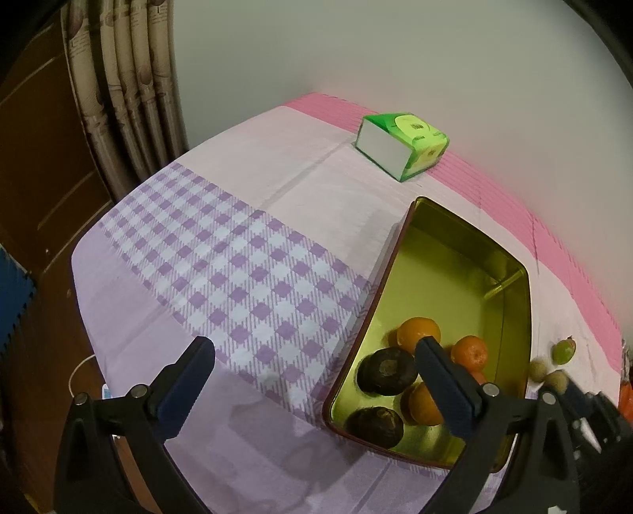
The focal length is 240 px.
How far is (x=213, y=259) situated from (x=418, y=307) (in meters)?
0.199

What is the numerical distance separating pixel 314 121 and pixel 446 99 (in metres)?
0.267

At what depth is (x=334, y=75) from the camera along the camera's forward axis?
0.421 meters

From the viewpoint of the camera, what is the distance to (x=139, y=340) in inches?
6.40

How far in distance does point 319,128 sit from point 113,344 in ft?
1.353

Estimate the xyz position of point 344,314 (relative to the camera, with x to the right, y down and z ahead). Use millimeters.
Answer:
(25, 40, 207)

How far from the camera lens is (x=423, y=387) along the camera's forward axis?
6.28 inches

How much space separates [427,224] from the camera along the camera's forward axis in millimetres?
255

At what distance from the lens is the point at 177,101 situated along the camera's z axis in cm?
71.1

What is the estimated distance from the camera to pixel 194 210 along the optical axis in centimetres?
23.9

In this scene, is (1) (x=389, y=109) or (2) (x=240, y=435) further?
(1) (x=389, y=109)

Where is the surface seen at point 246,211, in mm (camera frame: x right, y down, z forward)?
(-73, -61, 247)

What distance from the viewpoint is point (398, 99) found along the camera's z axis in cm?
39.6

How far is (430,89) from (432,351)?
1.615ft

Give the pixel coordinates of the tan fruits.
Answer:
(539,369)

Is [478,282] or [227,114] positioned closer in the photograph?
[478,282]

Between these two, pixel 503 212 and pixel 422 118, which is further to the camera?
pixel 422 118

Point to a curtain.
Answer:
(123, 87)

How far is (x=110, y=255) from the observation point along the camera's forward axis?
0.194 metres
